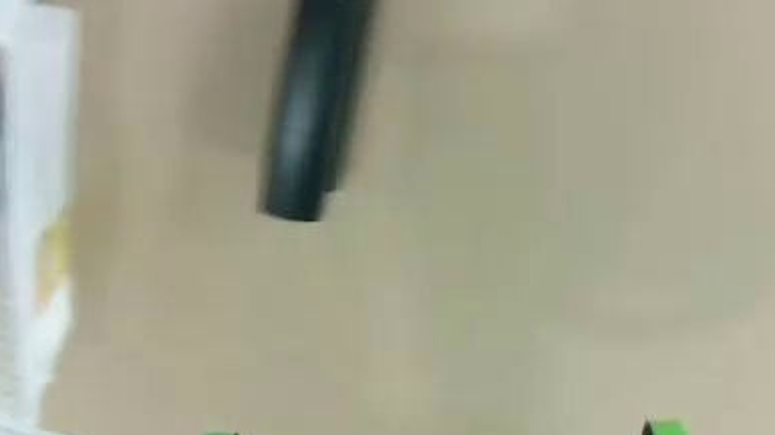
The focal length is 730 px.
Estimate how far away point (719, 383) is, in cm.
41.3
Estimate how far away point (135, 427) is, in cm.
43.5
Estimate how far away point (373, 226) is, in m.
0.36
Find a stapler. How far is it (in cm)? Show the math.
Position in the image: (323, 73)
Endpoints: (281, 71), (360, 87)
Span in the image = sqrt((360 - 281)^2 + (87 - 71)^2) = 81 px
Actual span ≈ 3.2 cm
Depth = focal length * actual span / span in the image = 730 * 3.2 / 81 = 28.8 cm
